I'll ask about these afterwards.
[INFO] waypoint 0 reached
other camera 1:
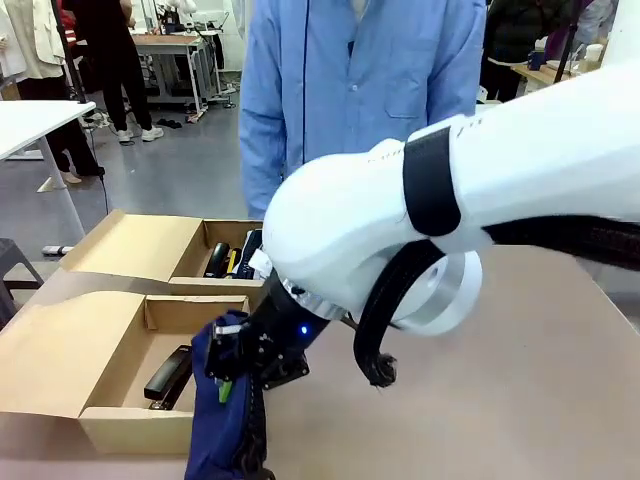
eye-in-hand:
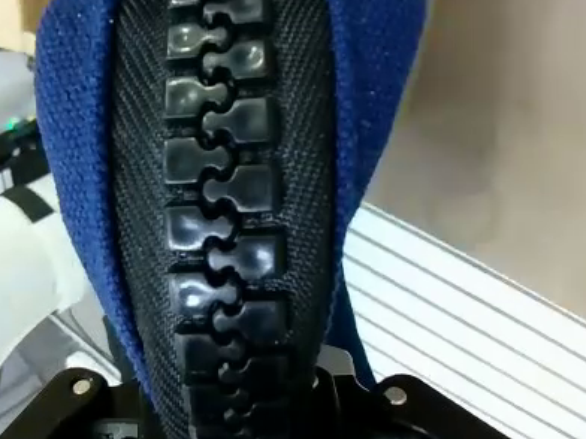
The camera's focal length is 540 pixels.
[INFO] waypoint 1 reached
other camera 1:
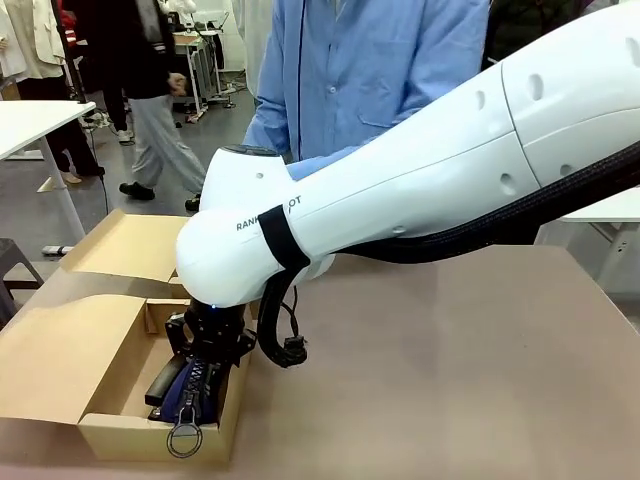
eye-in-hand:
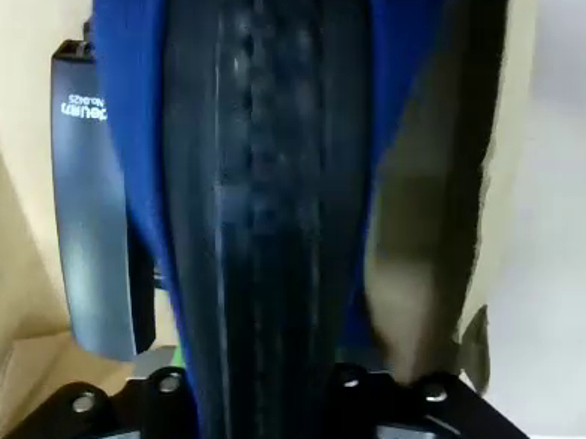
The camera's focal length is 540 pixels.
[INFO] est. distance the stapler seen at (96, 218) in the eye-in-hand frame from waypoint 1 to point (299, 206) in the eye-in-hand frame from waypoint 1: 0.112m
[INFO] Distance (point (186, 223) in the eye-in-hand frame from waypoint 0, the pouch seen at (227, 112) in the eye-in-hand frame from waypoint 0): 0.014m
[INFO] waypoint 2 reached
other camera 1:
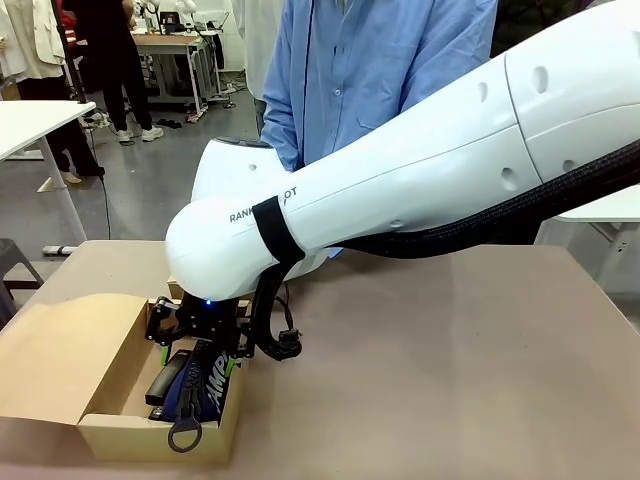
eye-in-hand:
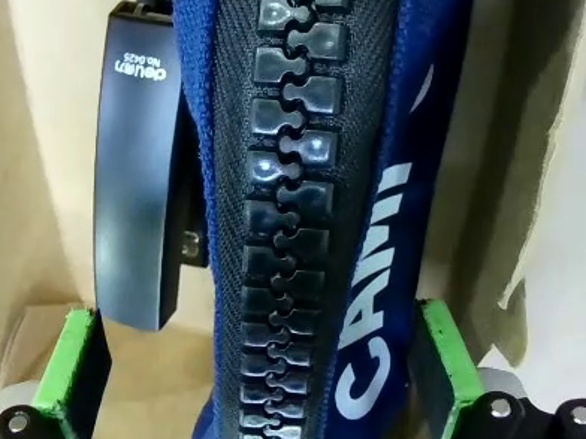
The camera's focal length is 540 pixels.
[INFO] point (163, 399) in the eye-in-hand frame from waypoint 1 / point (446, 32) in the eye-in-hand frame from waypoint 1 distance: 0.120m
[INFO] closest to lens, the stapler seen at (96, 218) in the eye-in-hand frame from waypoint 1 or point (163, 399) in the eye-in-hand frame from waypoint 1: Point (163, 399) in the eye-in-hand frame from waypoint 1
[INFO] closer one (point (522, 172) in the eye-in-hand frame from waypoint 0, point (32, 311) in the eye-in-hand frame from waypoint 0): Point (522, 172) in the eye-in-hand frame from waypoint 0
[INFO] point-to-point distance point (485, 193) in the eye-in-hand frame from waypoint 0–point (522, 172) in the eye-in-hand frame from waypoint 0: 0.022m
